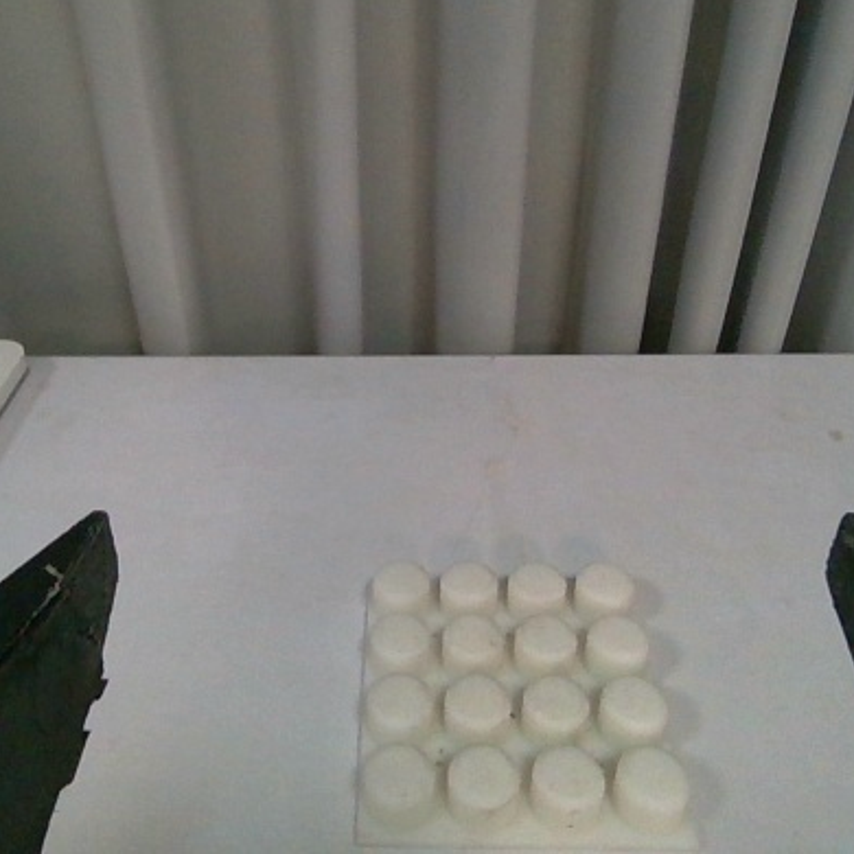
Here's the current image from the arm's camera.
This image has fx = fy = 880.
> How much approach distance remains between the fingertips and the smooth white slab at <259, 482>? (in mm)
The approach depth from the fingertips to the smooth white slab at <259, 482> is about 308 millimeters.
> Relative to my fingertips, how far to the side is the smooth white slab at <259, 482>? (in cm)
In the left-right direction, the smooth white slab at <259, 482> is displaced from the claw by 7.9 centimeters left.
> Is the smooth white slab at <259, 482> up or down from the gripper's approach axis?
In the end effector's frame, the vertical direction toward the smooth white slab at <259, 482> is down.
